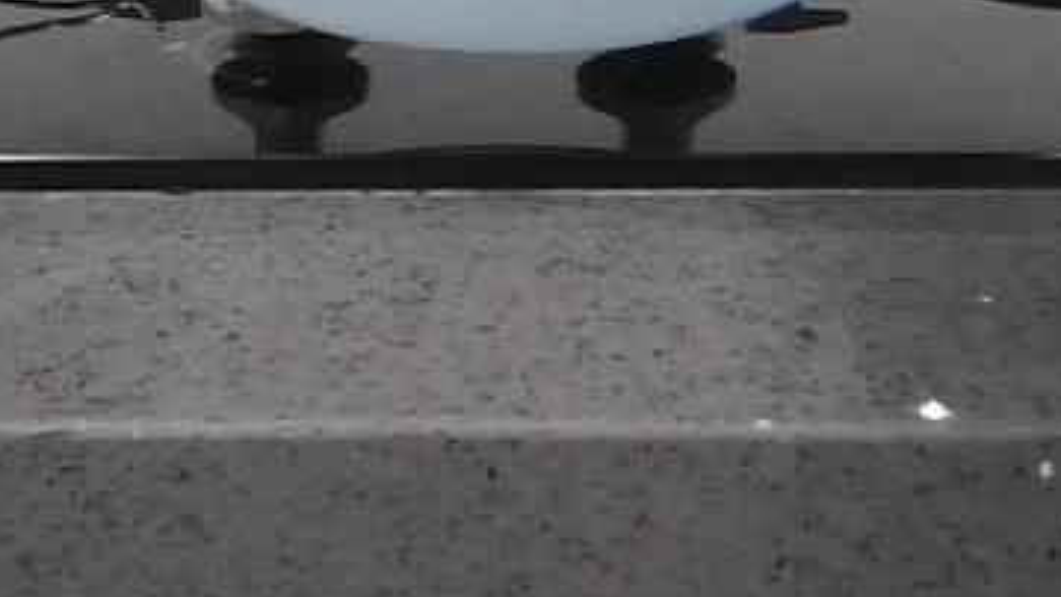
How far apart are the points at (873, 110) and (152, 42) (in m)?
0.420
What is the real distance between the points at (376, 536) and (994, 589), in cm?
10.3
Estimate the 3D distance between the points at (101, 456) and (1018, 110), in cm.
35.0
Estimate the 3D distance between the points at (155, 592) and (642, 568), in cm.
8.2
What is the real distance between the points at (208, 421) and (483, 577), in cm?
5.3
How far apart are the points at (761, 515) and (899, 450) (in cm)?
2.5
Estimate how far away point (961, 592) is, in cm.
24.2
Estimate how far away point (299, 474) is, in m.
0.236
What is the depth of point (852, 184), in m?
0.309
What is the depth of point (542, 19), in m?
0.259
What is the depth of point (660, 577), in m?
0.242
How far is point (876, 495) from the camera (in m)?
0.235
